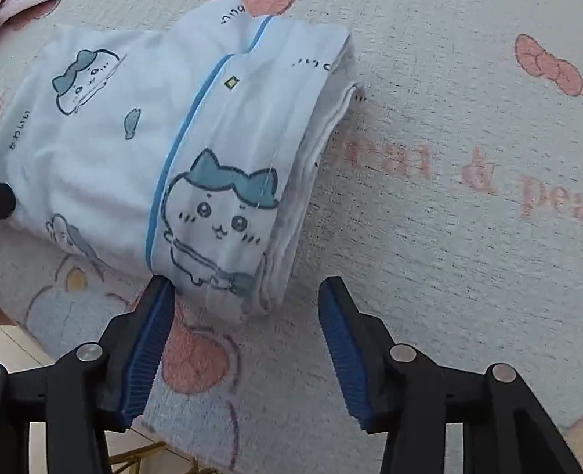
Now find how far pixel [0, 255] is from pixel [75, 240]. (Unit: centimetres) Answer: 8.5 centimetres
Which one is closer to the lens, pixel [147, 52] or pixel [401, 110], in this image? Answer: pixel [147, 52]
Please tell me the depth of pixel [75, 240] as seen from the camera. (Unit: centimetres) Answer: 12.8 centimetres
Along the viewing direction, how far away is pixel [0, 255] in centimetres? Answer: 15.7 centimetres
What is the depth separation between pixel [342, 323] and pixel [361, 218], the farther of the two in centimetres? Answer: 5.0 centimetres
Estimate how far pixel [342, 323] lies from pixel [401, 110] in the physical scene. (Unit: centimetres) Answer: 11.0 centimetres
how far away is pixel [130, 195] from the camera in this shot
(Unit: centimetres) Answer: 11.6 centimetres
